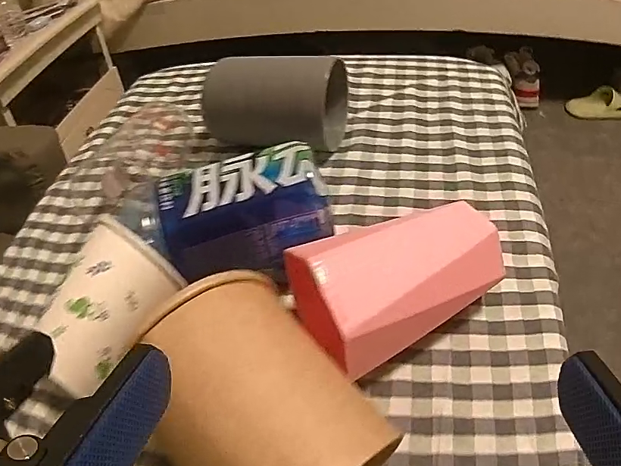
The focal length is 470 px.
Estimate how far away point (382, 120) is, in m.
0.382
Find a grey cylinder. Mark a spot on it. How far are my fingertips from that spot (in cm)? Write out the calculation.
Where the fingertips would meet: pixel (370, 344), depth ≈ 12.9 cm
Grey cylinder: pixel (259, 101), depth ≈ 31.3 cm
Ahead = object depth − fingertip depth = 31.3 − 12.9 = 18.4 cm
Right of the fingertips ≈ -7.6 cm
Down from the fingertips ≈ -11.6 cm
Straight-line distance = √(ahead² + right² + down²) = √(18.4² + (-7.6)² + (-11.6)²) = 23.0 cm
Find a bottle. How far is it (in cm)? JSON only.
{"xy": [7, 12], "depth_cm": 74.8}
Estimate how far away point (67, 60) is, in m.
1.090
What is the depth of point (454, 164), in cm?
33.7
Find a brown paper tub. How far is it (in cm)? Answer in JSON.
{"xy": [276, 440], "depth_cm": 13.4}
